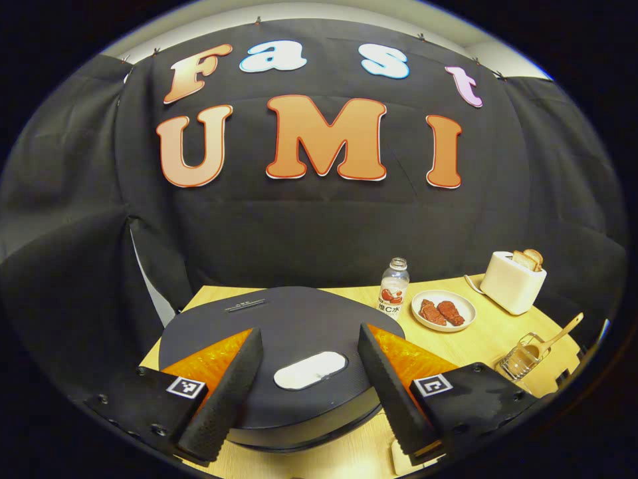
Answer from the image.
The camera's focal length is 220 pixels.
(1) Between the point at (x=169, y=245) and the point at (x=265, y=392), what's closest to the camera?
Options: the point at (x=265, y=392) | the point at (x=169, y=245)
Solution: the point at (x=265, y=392)
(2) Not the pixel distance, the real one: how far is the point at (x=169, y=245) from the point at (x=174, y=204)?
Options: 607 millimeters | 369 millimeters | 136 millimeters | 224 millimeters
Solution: 224 millimeters
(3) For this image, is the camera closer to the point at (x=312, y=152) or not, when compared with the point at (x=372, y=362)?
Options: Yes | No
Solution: No
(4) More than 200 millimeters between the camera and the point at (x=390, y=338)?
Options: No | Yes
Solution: No
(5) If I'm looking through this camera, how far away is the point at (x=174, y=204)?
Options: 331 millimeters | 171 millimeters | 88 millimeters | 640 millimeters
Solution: 640 millimeters
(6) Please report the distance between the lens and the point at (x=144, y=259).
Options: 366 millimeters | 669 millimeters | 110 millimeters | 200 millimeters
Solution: 669 millimeters
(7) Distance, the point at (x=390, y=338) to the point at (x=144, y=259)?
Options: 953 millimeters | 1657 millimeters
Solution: 953 millimeters
